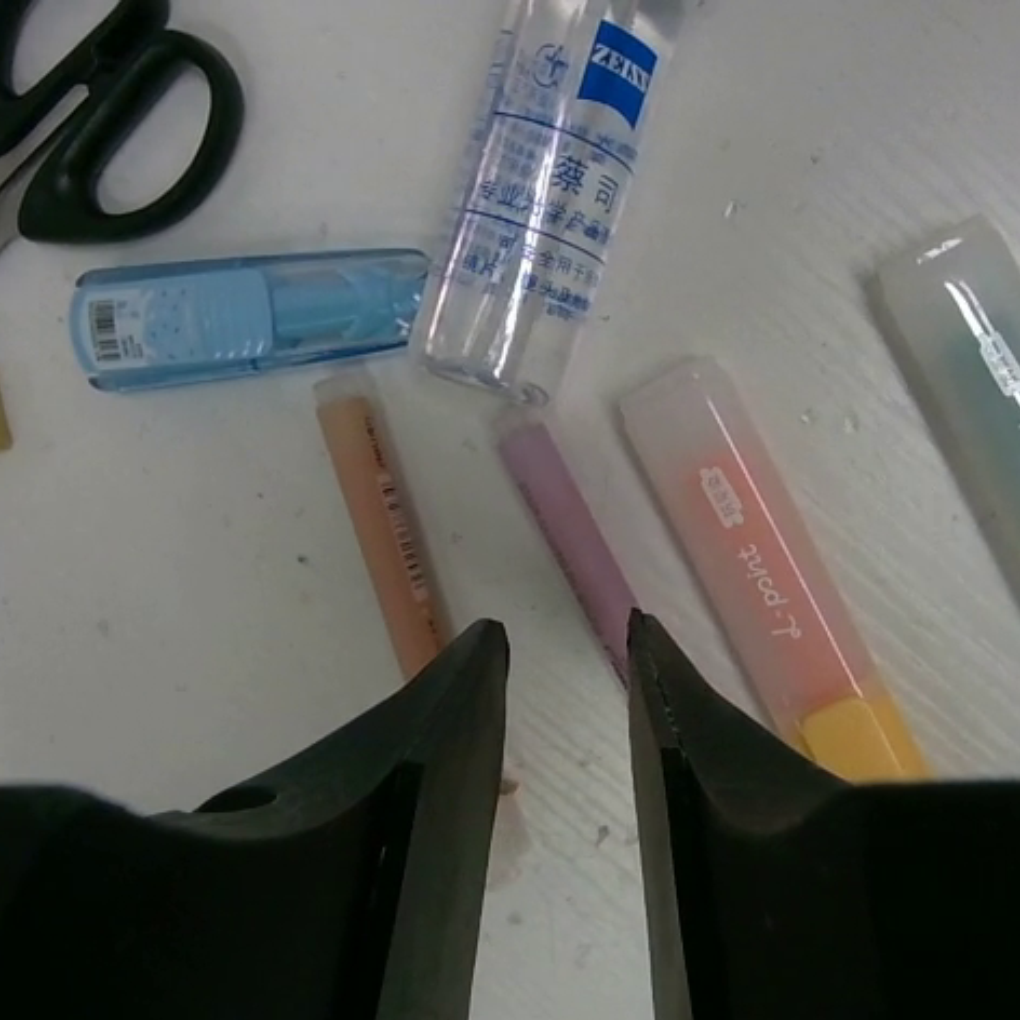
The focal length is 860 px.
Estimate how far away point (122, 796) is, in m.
0.21
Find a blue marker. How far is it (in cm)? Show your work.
Position in the image: (163, 325)
Edges: (245, 257), (255, 373)
Apparent size = sqrt((255 - 245)**2 + (373 - 257)**2) = 116 px
Real size ~ 2.4 cm
Depth = focal length * real size / apparent size = 860 * 2.4 / 116 = 17.8 cm
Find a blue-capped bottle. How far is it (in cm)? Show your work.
Position in the image: (575, 76)
Edges: (470, 157), (620, 206)
Apparent size = sqrt((620 - 470)**2 + (206 - 157)**2) = 158 px
Real size ~ 2.9 cm
Depth = focal length * real size / apparent size = 860 * 2.9 / 158 = 15.8 cm
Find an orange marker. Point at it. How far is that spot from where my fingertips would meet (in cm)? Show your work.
Where the fingertips would meet: pixel (566, 635), depth ~ 14.9 cm
Orange marker: pixel (729, 506), depth ~ 17.1 cm
Forward = object depth - fingertip depth = 17.1 - 14.9 = 2.2 cm
Right of the fingertips ~ 3.2 cm
Down from the fingertips ~ -2.3 cm
Total distance = sqrt(forward**2 + right**2 + down**2) = sqrt(2.2**2 + 3.2**2 + (-2.3)**2) = 4.5 cm
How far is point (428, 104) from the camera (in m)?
0.18
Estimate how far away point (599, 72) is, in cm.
14.7
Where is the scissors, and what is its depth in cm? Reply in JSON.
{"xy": [33, 182], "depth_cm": 18.7}
